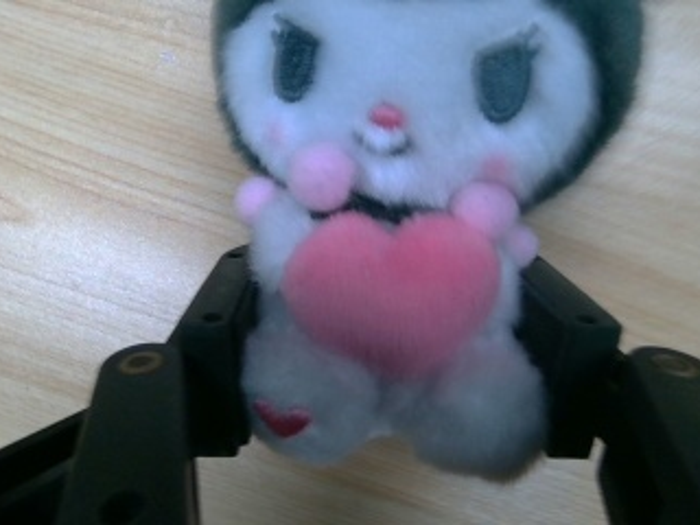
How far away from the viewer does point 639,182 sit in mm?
114

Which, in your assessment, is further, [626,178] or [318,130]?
[626,178]

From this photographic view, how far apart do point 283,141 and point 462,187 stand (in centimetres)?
3.1

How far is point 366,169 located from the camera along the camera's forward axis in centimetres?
7.8

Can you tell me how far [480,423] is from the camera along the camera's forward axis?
0.241ft

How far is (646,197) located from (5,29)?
0.160 meters

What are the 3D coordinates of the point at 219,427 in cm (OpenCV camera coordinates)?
(-2.1, 2.6, 7.6)

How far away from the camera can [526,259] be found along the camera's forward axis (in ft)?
0.292

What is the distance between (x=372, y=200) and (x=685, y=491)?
55mm

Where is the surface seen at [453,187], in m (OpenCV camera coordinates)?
(0.017, -0.012, 0.079)

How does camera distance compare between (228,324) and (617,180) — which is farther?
(617,180)

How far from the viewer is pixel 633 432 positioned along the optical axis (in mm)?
64

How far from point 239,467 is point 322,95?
96 mm

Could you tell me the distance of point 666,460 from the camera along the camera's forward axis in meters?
0.055

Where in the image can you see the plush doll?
[401, 219]

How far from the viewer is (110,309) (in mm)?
119

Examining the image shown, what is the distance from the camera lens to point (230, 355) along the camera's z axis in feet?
0.237

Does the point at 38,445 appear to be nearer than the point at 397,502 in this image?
Yes
